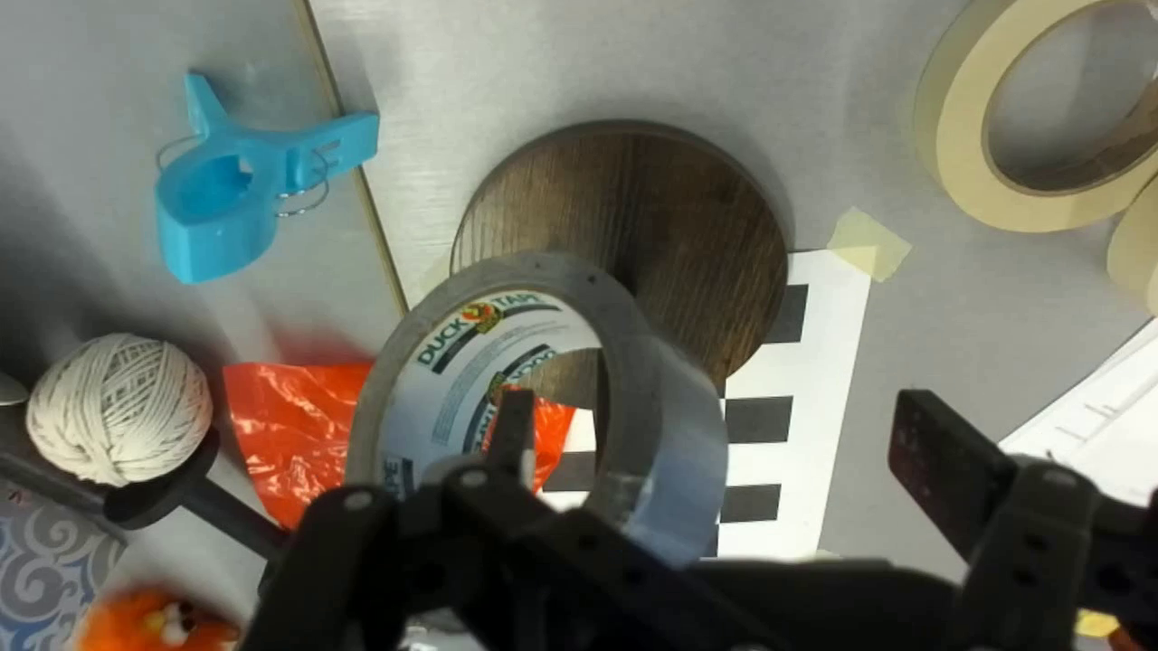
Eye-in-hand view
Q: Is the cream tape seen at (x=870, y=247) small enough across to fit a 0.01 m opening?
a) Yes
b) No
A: b
